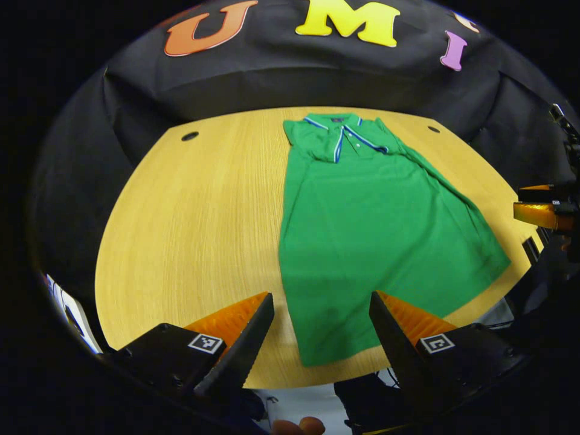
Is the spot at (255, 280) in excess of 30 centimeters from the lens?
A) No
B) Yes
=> A
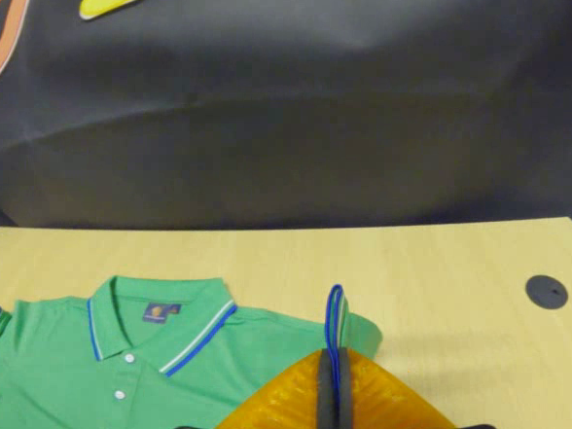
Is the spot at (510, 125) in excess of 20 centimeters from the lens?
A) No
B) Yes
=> B
